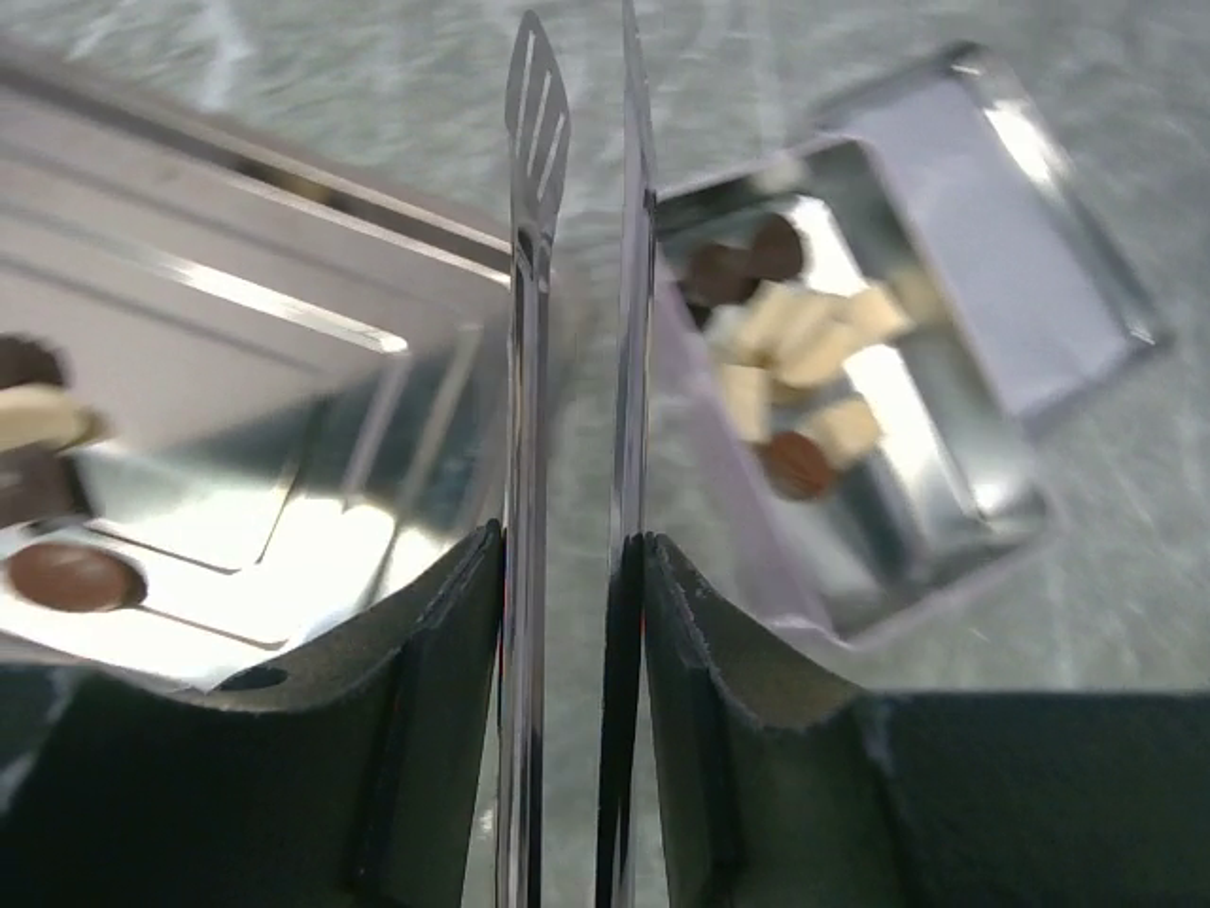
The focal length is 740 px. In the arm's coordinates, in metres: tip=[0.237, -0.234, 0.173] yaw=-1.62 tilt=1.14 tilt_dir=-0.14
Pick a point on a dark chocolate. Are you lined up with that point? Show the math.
Dark chocolate: pixel (779, 246)
Going straight down, the gripper lands at: (507, 595)
Offset right in the picture ≈ 0.110 m
Offset up in the picture ≈ 0.152 m
Picture right, in the arm's axes = (cos(yaw), sin(yaw)) = (cos(-1.62), sin(-1.62)) = (-0.049, -0.999)
Picture up, in the arm's axes = (-sin(yaw), cos(yaw)) = (0.999, -0.049)
Move = offset right × picture right + offset up × picture up = 0.110 × (-0.049, -0.999) + 0.152 × (0.999, -0.049) = (0.146, -0.117) m
Goal = tip + move = (0.237, -0.234) + (0.146, -0.117) = (0.383, -0.351) m
Length of the move = √(0.146² + (-0.117)²) = 0.187 m
Lined up (within 0.02 m)? 0.187 ≥ 0.02, so no
